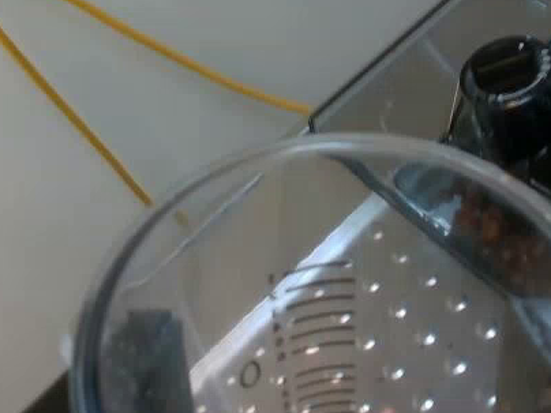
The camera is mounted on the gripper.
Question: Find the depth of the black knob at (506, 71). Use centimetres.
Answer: 28.6 centimetres

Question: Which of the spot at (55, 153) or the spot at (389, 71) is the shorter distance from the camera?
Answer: the spot at (389, 71)

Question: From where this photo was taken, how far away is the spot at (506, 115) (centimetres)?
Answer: 28.3 centimetres

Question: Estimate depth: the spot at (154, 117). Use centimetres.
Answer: 108.4 centimetres

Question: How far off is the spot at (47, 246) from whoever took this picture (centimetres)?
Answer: 104.4 centimetres

